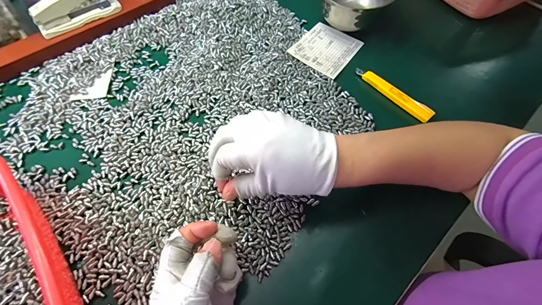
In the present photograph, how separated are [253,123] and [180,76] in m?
0.216

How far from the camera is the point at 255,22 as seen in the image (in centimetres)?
45.8

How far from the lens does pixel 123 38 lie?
0.437 meters

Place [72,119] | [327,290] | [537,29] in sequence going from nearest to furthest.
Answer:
[327,290], [72,119], [537,29]

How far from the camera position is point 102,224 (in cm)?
29.1

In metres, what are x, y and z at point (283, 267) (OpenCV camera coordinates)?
(0.014, 0.123, 0.278)

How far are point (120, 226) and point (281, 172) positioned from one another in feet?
0.646

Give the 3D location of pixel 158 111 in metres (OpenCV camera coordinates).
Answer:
(-0.161, -0.059, 0.375)

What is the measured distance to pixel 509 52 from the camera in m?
0.442

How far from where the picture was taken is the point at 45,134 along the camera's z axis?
35.5 centimetres

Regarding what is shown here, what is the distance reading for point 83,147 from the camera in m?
0.346

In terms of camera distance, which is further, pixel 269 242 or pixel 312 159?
pixel 269 242

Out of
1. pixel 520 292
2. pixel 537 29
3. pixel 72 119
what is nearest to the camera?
pixel 520 292

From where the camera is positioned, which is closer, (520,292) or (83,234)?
(520,292)

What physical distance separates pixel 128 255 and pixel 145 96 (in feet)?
0.723

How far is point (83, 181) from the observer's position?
32.2cm

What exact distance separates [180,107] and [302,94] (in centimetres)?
17.9

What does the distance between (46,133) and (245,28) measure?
334mm

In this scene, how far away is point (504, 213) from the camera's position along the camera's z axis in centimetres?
25.2

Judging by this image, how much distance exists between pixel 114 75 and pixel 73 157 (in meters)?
0.143

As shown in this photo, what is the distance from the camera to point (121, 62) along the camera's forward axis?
1.382ft

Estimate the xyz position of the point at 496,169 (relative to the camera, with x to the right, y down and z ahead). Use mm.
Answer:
(223, 17, 259)
